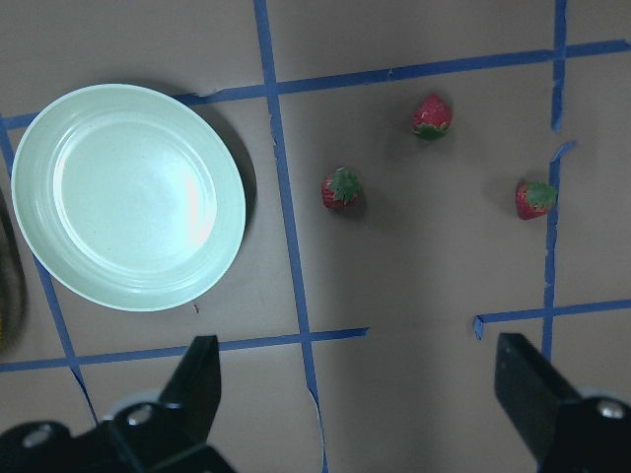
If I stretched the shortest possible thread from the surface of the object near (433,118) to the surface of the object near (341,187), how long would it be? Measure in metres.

0.059 metres.

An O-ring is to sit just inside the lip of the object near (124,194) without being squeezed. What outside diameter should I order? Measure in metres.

0.186 metres.

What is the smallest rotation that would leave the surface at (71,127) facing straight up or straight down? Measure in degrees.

25°.

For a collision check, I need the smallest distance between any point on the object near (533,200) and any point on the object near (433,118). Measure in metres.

0.085 metres.

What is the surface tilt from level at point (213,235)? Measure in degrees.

21°.

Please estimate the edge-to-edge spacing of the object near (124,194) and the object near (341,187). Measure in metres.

0.066 metres.

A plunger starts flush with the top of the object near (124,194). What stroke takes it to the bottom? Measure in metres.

0.018 metres.

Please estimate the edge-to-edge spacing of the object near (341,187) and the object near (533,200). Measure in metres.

0.134 metres.

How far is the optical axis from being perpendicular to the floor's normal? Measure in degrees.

72°.

